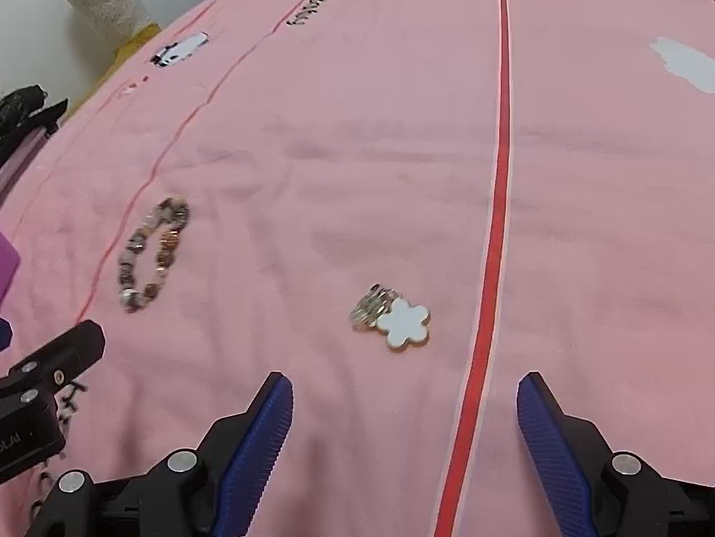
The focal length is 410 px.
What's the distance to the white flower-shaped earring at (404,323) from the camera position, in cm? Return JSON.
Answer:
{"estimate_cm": 15.2}
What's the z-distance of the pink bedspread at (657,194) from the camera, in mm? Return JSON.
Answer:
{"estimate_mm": 157}
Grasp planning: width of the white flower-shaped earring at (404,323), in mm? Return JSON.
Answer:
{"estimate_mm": 19}
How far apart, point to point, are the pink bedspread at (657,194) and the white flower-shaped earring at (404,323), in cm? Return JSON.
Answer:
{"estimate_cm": 12.9}
